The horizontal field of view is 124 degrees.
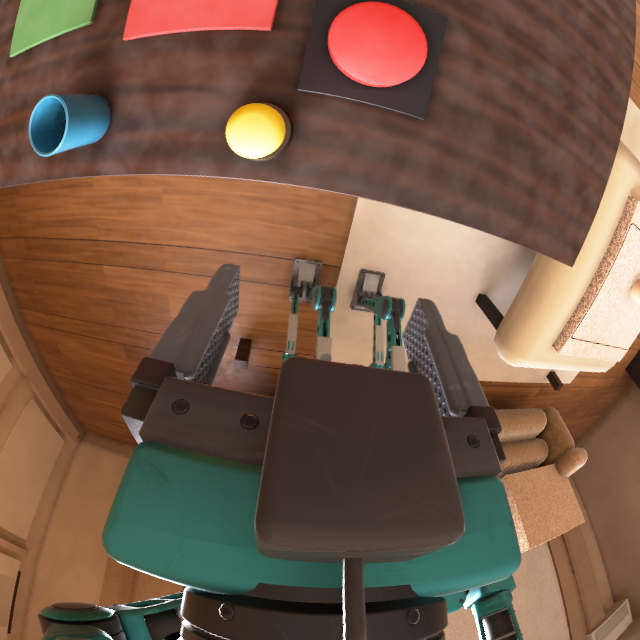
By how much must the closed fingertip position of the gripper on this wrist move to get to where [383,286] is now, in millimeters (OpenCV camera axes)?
(277, -138, 1121)

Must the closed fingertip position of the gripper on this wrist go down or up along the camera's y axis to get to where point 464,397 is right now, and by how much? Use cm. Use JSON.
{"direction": "down", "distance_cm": 3.8}

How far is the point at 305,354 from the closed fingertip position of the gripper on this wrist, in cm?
138.6

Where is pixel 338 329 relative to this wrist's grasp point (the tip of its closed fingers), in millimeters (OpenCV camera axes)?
(85, 55, 1258)

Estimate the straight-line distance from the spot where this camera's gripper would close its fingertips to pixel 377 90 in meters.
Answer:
0.248

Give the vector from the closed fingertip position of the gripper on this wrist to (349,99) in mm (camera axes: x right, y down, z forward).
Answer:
(27, -219, 88)

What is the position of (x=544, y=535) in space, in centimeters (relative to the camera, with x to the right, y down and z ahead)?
(121.3, 116.4, 95.7)

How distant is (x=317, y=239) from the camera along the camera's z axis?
3.799 feet

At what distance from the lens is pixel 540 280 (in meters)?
0.840

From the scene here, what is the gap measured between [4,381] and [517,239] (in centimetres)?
265.1

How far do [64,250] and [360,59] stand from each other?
63.86 inches

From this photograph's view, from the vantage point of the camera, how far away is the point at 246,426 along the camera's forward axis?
2.54 inches

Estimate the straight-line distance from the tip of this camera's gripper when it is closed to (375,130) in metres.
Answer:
0.237

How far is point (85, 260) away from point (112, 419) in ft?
4.968

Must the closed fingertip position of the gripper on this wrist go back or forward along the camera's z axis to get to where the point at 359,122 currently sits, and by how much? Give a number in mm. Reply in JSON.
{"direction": "forward", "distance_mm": 111}

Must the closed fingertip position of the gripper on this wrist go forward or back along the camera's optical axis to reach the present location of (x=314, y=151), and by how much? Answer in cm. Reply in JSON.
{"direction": "forward", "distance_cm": 13.1}

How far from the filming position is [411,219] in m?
1.094

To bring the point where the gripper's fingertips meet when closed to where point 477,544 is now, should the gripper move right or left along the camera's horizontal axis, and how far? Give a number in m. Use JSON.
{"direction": "right", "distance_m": 0.031}

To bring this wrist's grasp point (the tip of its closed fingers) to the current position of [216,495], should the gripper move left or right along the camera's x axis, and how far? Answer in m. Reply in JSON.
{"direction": "left", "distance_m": 0.024}

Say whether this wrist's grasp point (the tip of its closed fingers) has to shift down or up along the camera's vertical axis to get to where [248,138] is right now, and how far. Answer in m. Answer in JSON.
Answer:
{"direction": "up", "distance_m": 0.155}
